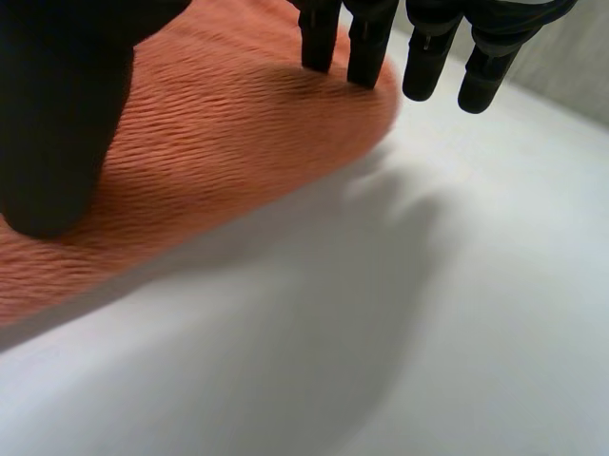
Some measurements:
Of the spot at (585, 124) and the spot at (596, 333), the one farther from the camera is the spot at (585, 124).
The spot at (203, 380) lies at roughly five inches from the camera.
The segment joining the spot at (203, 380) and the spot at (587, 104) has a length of twenty-three inches.
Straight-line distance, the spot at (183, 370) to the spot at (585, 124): twenty-two inches.
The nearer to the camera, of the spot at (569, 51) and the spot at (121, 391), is the spot at (121, 391).
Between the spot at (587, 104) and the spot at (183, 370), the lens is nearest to the spot at (183, 370).
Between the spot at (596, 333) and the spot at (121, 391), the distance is eight inches.
